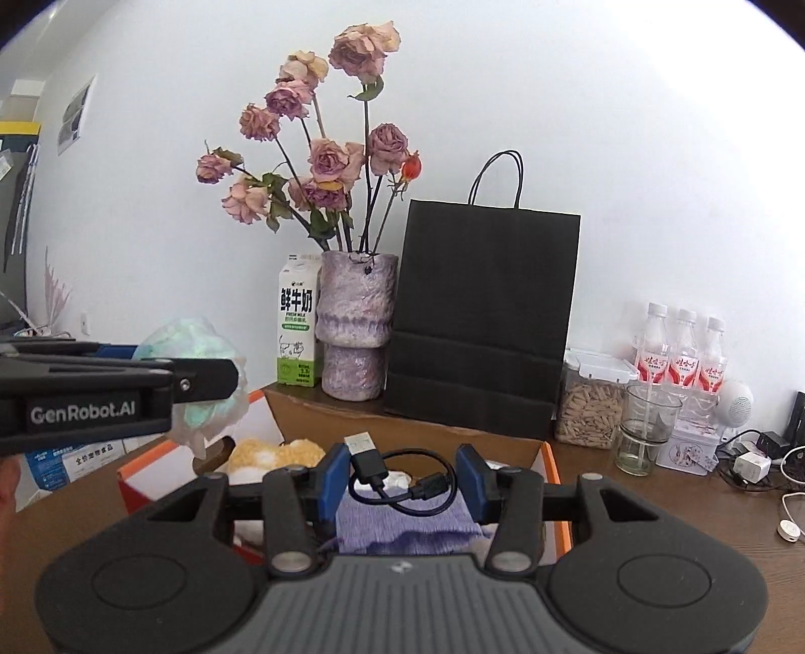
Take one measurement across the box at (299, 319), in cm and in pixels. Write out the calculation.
Physical span ≈ 23.3 cm
Endpoints: (299, 255), (299, 385)
Apparent span = 385 − 255 = 130 px
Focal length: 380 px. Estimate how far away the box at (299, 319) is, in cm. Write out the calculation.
Distance = focal length × physical span ÷ apparent span = 380 × 23.3 ÷ 130 = 68.1 cm
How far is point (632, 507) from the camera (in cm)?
7.1
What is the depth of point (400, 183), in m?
0.404
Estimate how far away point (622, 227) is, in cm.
50.7
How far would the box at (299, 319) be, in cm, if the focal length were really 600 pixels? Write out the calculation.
Distance = focal length × physical span ÷ apparent span = 600 × 23.3 ÷ 130 = 107.5 cm
